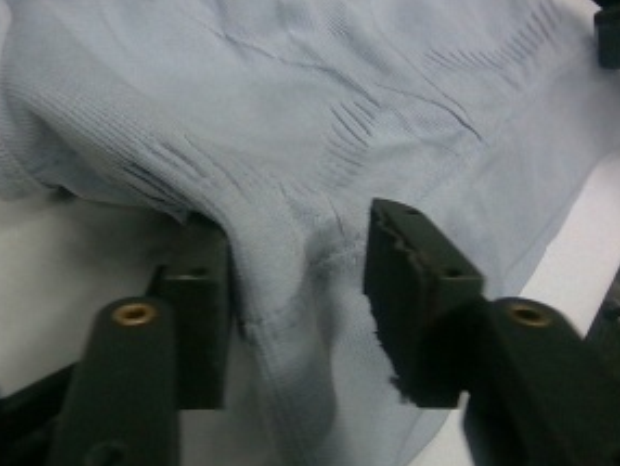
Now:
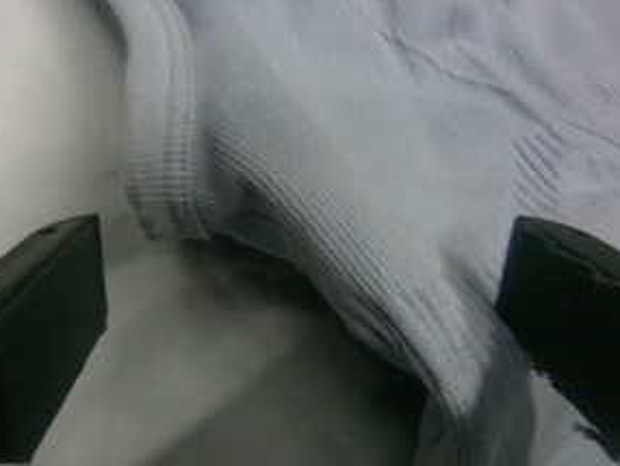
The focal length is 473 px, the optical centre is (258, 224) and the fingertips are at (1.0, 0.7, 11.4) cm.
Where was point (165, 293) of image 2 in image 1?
[38, 255]
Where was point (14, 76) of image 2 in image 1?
out of view
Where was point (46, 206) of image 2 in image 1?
out of view
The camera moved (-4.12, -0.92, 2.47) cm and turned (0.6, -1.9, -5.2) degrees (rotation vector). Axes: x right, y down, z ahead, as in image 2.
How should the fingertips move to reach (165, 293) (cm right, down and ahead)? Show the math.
Match in image 1: (38, 255)
Lens distortion: small
With the camera's turn undone = (38, 255) rotated by (-0.6, 1.9, 5.2) degrees = (55, 240)
Parallax in x = 55 - 165 = -110 px
Pixels from centre = 55 - 258 = -203 px
Depth = (focal length * move right - pixels from centre * move ahead) / parallax = (473 * (-4.12) - (-203) * 2.47) / (-110) = (-1948.76 - (-501.41)) / (-110) = -1447.35 / (-110) = 13.2 cm
Right of the camera = (x - centre x) * depth / focal length = (165 - 258) * 13.2 / 473 = -2.6 cm
Down from the camera = (y - centre y) * depth / focal length = (293 - 224) * 13.2 / 473 = 1.9 cm
Offset = (right, down, depth) - fingertips = (-2.6, 1.9, 13.2) - (1.0, 0.7, 11.4) = (-3.6, 1.2, 1.8) cm
Would closing now pinch that exact spot? maybe
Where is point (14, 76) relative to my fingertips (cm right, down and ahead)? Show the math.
Match in image 1: out of view, so can't triangulate
Estimated depth: about 13.9 cm
Right of the camera = (x - centre x) * depth / focal length = (14 - 258) * 13.9 / 473 = -7.2 cm
Down from the camera = (y - centre y) * depth / focal length = (76 - 224) * 13.9 / 473 = -4.3 cm
Offset = (right, down, depth) - fingertips = (-7.2, -4.3, 13.9) - (1.0, 0.7, 11.4) = (-8.2, -5.0, 2.5) cm
Would closing now pinch that exact spot? no
